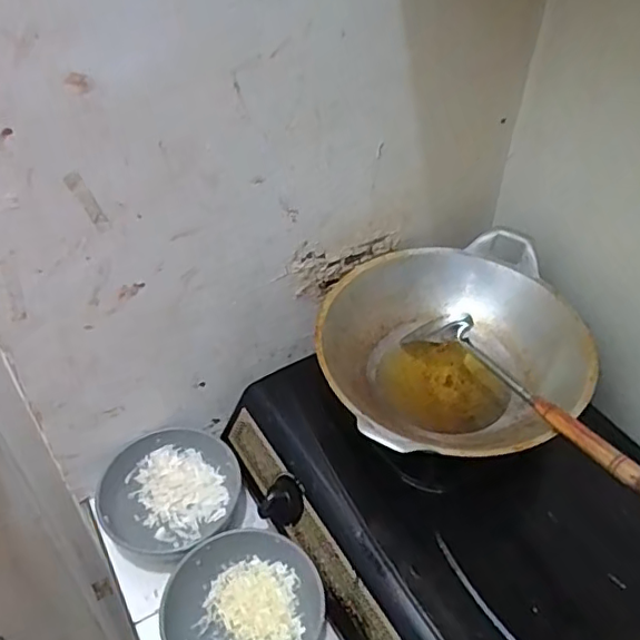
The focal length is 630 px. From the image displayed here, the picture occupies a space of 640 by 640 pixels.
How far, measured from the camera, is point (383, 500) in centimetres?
73.5

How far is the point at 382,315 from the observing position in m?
0.78

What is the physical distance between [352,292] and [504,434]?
231mm

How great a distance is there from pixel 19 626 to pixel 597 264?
1050 mm

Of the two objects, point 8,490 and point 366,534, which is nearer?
point 366,534

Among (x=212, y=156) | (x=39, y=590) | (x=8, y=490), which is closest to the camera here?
(x=212, y=156)

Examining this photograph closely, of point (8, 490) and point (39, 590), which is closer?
point (8, 490)

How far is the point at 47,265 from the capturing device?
56.9 cm

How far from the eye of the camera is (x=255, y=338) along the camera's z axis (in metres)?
0.77

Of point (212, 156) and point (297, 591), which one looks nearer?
point (212, 156)

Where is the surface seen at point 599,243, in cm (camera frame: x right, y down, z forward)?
(33.7, -9.3, 76.4)

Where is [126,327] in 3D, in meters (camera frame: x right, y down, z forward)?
(-0.201, 0.008, 0.655)

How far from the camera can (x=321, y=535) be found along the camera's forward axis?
673 millimetres

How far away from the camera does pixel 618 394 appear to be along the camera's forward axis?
763 mm

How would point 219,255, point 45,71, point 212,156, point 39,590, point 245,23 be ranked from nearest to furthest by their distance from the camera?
point 45,71, point 245,23, point 212,156, point 219,255, point 39,590

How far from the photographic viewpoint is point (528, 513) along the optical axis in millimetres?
697

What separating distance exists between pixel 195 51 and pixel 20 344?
1.041 ft

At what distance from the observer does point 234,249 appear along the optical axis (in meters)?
0.67

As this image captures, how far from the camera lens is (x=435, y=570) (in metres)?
0.62

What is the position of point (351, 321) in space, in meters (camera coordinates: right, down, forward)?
(0.035, 0.001, 0.722)

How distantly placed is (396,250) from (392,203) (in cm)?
7.1

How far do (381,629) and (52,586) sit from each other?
65.0 centimetres

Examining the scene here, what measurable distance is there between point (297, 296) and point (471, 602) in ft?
1.25
